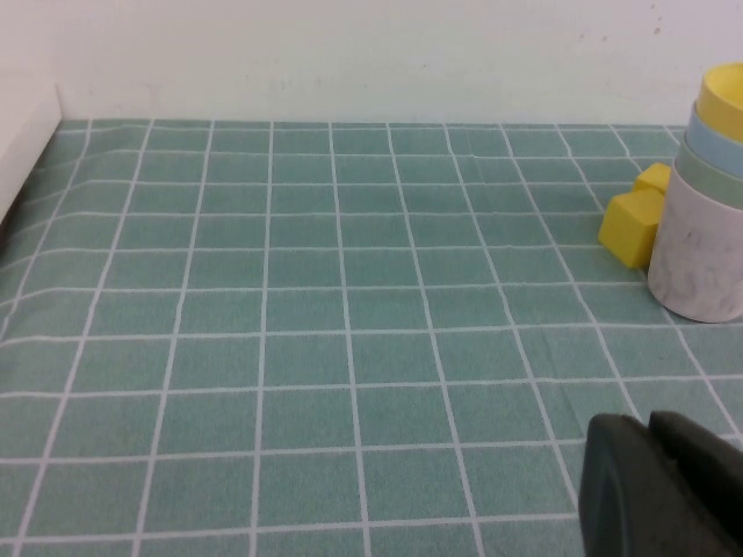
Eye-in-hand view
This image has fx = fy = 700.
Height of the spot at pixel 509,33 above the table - 80 millimeters
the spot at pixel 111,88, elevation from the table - 24 millimeters
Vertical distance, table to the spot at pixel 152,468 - 0 millimeters
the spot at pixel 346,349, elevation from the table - 0 millimeters
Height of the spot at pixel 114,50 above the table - 56 millimeters
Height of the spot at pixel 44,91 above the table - 30 millimeters
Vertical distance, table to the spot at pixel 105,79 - 32 millimeters
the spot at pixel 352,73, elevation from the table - 42 millimeters
